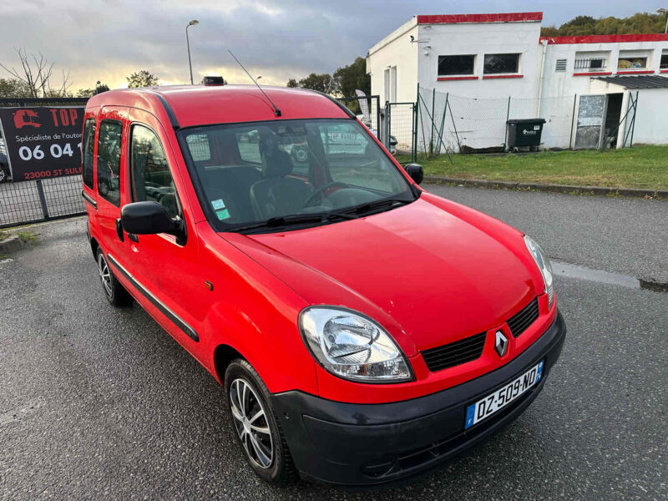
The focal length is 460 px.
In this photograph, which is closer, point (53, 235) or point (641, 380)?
point (641, 380)

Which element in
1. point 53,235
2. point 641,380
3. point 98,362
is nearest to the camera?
point 641,380

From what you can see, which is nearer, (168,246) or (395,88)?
(168,246)

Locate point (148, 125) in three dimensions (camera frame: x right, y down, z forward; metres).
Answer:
(-1.18, -0.79, 2.90)

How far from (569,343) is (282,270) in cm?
251

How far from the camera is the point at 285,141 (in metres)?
2.97

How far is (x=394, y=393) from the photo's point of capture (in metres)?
1.75

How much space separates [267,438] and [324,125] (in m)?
2.09

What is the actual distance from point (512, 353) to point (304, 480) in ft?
3.59

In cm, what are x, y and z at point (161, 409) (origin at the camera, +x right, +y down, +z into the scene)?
(-109, 101, 289)

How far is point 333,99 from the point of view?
3.56 metres

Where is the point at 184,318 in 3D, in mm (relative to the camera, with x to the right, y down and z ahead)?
(-878, 401, 2686)

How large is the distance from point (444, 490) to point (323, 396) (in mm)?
914

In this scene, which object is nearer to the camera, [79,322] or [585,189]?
[79,322]

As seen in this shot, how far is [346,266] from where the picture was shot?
6.91 ft

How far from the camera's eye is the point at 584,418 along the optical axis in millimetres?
2617

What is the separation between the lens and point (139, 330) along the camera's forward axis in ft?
13.2

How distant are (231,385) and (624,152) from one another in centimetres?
1756

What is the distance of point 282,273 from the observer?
2.01m

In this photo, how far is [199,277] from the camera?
95.3 inches

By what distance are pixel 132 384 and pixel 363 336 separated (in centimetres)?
214

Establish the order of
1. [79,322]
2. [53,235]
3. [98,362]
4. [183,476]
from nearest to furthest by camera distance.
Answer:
[183,476] → [98,362] → [79,322] → [53,235]

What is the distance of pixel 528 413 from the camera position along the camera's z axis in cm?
268
